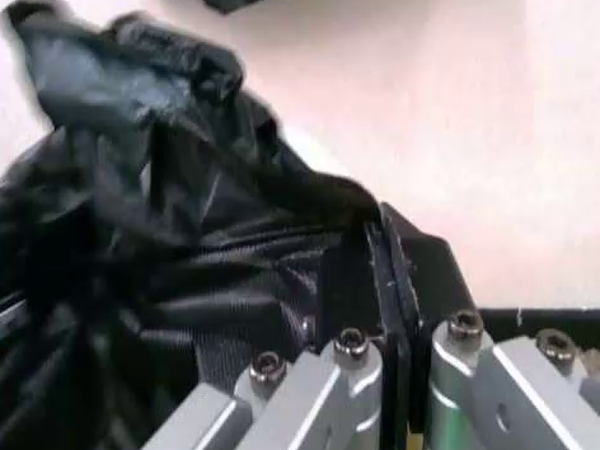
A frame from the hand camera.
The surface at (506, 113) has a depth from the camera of 41.4 cm.
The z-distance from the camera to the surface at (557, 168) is 42.2 cm.
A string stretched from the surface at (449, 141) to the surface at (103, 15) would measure 41.9 cm.
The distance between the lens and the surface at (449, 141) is 44.6 cm.
